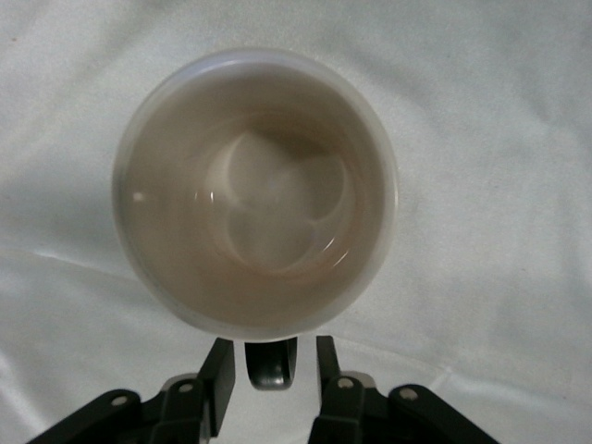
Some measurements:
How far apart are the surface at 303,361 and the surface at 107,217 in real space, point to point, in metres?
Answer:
They're about 0.156 metres apart.
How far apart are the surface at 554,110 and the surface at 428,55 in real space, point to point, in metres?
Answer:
They're about 0.081 metres apart.
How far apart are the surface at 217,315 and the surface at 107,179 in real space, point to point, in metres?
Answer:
They're about 0.135 metres apart.
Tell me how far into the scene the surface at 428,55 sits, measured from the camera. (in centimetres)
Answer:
Depth: 20.6 centimetres.
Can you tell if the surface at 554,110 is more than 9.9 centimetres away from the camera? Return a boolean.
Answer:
True
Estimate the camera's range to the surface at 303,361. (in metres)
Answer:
About 0.229 metres.
